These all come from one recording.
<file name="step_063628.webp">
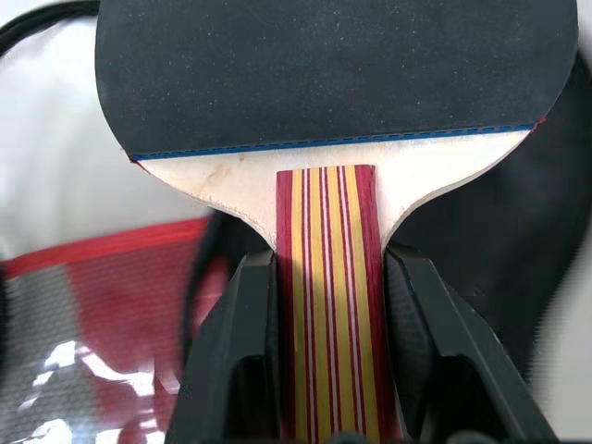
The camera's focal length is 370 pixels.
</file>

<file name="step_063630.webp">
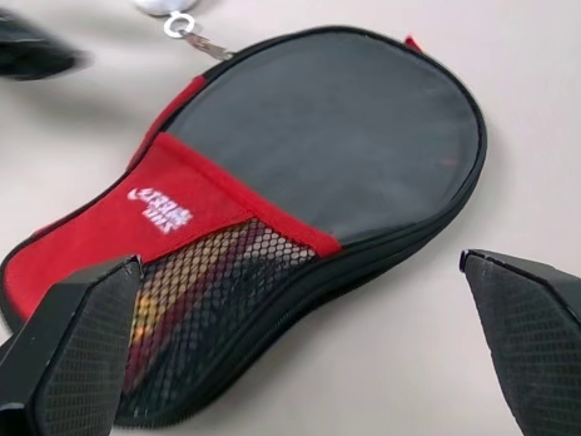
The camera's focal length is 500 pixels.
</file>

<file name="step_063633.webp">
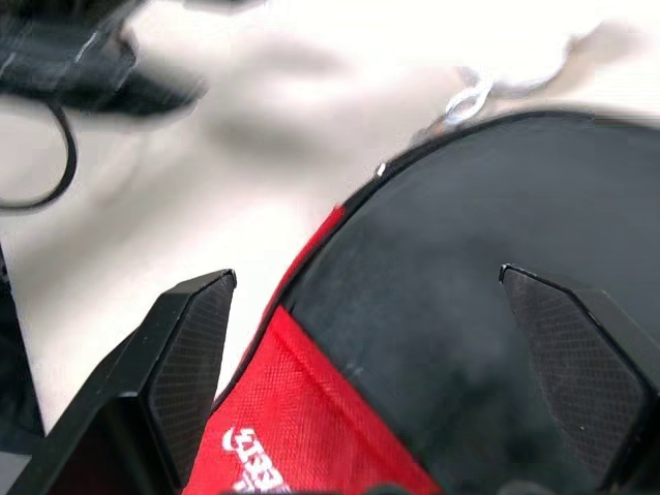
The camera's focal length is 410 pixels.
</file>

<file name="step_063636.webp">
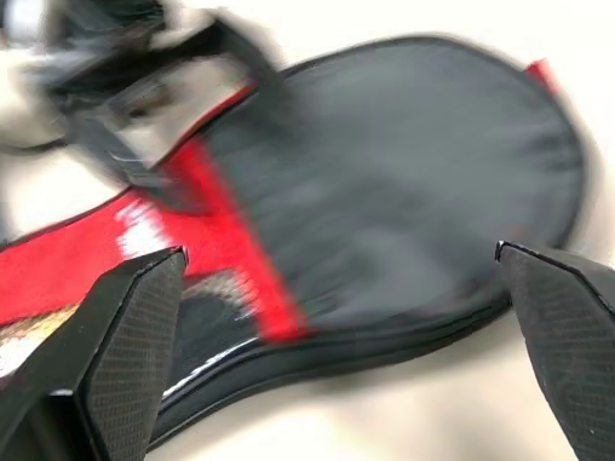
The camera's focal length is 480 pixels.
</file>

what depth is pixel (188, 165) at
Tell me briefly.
That's 24.6 cm.
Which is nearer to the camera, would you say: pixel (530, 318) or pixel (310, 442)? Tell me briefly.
Pixel (530, 318) is nearer the lens.
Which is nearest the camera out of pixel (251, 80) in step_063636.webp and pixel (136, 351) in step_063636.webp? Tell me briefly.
Pixel (136, 351) in step_063636.webp is closer to the camera.
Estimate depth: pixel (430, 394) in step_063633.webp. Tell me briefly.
14.5 cm from the camera.
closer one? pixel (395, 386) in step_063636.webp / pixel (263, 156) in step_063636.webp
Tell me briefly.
pixel (395, 386) in step_063636.webp
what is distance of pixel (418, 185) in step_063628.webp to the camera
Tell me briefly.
9.7 cm, roughly.
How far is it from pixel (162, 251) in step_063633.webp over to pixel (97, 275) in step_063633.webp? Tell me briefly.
I'd say 4.2 cm.
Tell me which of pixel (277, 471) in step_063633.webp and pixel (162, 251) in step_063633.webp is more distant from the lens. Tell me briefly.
Pixel (162, 251) in step_063633.webp is further away.
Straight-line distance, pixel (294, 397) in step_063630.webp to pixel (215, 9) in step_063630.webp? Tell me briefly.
Approximately 28.4 cm.
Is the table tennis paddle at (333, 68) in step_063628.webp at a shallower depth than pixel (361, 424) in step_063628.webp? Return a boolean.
false
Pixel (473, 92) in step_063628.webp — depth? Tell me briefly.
Estimated at 10.0 cm.
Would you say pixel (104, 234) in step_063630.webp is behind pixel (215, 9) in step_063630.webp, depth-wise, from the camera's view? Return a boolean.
false
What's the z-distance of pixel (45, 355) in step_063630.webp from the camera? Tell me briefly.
It's 6.2 cm away.
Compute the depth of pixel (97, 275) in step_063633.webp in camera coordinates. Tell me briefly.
Estimated at 23.1 cm.
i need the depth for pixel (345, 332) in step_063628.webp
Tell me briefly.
It's about 7.7 cm away.
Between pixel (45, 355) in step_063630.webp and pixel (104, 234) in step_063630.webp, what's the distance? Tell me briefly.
Roughly 16.6 cm.
